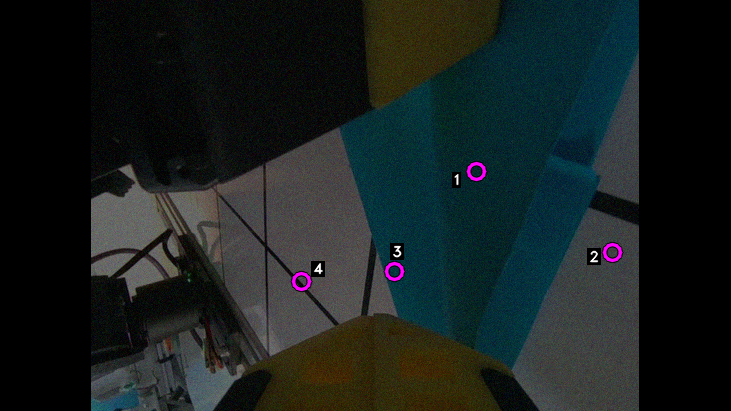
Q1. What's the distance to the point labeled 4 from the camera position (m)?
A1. 0.188 m.

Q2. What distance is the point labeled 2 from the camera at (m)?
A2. 0.068 m.

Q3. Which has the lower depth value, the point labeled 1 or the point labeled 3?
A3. The point labeled 1.

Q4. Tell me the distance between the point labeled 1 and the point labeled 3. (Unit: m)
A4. 0.050 m.

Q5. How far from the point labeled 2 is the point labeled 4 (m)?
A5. 0.151 m.

